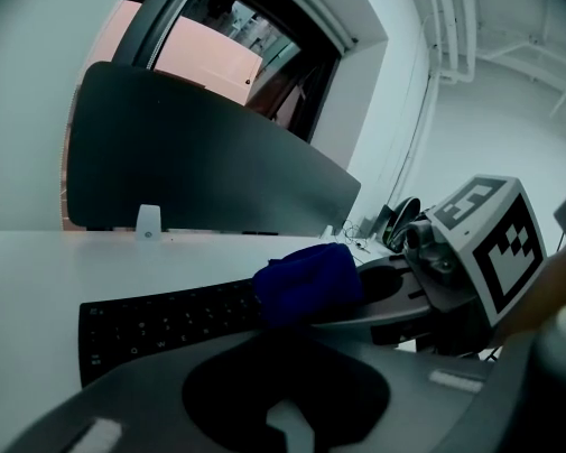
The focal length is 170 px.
(1) If I'm looking through this camera, how far away is the surface at (148, 265)?
A) 13.0cm
B) 8.8cm
C) 19.3cm
D) 5.9cm
Solution: C)
(2) Please verify whether the lens is less than 56cm from the surface at (189, 252).
A) Yes
B) No
Solution: A)
(3) What depth would a depth sensor at the camera report for the surface at (163, 128)?
A) 11.3cm
B) 34.2cm
C) 59.7cm
D) 19.7cm
Solution: D)
